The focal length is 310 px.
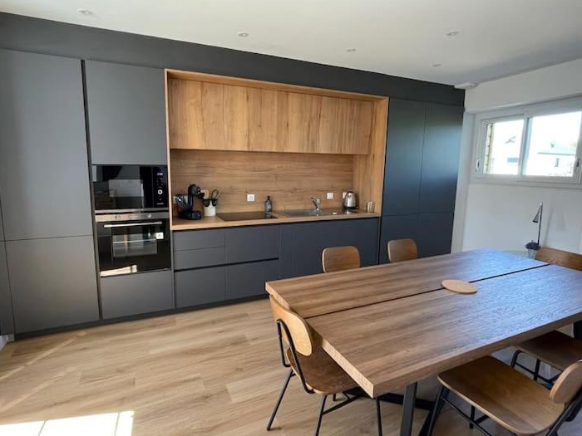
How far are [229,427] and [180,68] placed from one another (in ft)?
9.09

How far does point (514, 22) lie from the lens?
7.50 feet

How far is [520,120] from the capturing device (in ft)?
12.8

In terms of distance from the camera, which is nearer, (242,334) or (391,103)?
(242,334)

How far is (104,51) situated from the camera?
2486mm

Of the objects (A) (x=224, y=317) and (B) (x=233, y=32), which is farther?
(A) (x=224, y=317)

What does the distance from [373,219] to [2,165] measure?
358 centimetres

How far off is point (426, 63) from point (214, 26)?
2.17 m

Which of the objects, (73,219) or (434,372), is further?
(73,219)

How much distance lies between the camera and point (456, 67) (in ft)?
11.1

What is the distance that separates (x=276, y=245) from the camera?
3.34 m

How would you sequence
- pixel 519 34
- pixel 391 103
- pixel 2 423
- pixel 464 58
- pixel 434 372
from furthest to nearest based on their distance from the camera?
pixel 391 103 > pixel 464 58 > pixel 519 34 > pixel 2 423 > pixel 434 372

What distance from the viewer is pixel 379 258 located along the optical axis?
158 inches

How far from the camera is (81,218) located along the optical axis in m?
2.55

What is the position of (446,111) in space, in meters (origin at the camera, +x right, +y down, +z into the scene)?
(2.03, -1.40, 4.12)

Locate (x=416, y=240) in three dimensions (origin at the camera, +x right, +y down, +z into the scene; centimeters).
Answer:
(167, 29, 425)

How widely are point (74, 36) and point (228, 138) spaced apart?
57.3 inches

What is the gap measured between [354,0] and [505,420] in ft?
7.83

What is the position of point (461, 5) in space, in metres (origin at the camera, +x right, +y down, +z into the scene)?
(1.10, -1.39, 2.04)

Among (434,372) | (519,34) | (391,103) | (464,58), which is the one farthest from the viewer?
(391,103)

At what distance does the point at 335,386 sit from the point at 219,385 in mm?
999

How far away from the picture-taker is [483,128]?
4361 millimetres

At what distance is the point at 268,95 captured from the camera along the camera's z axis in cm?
332
